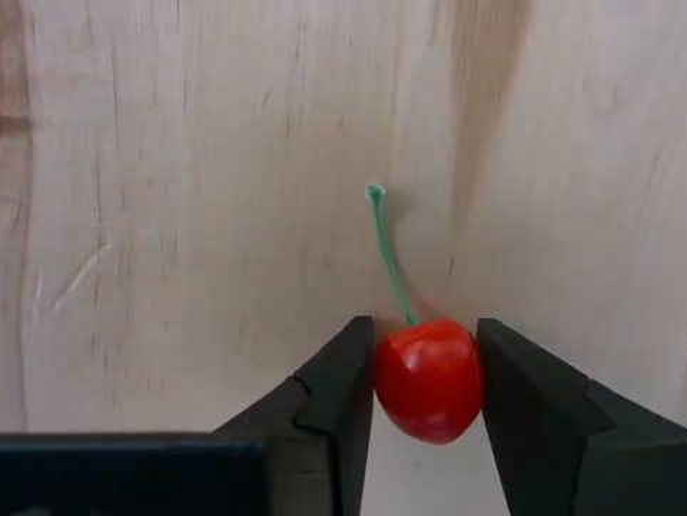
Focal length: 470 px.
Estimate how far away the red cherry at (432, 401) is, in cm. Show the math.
Real size ≈ 2.5 cm
Opposite edges: (417, 325), (441, 444)
Size in pixels = √((441 − 417)² + (444 − 325)²) = 121 px
Depth = focal length × real size / size in pixels = 470 × 2.5 / 121 = 9.7 cm
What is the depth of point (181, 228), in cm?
9.9
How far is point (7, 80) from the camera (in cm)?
8.8
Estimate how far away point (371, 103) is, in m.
0.101
